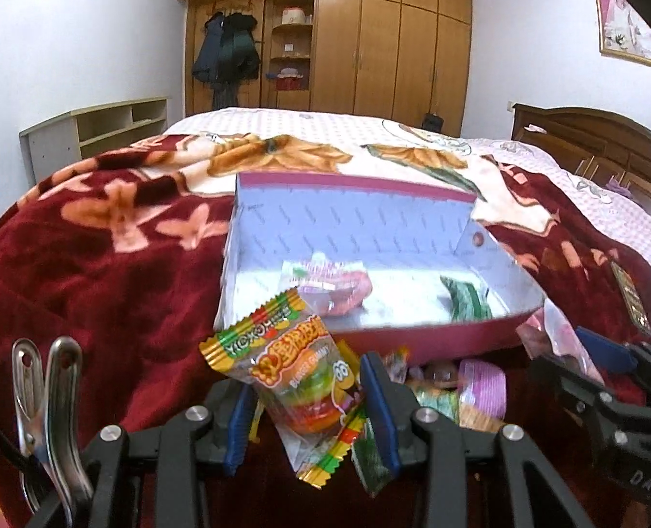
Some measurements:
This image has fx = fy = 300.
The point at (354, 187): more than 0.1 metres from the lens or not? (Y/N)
Y
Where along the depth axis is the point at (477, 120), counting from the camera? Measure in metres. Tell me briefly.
Seen from the camera, the point at (477, 120) lies at a depth of 2.395 metres.
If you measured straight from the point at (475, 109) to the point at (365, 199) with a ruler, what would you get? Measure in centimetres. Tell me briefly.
Straight-line distance, the point at (475, 109) to the point at (365, 199): 295.5 centimetres.
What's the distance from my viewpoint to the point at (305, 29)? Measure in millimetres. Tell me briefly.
Seen from the camera, the point at (305, 29) lies at a depth of 2315 millimetres.
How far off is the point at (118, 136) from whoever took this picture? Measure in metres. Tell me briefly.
The point at (118, 136) has a depth from the camera of 1.259 metres.
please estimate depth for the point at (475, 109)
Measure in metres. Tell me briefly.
The range from the camera to the point at (475, 109) is 2.393 metres.
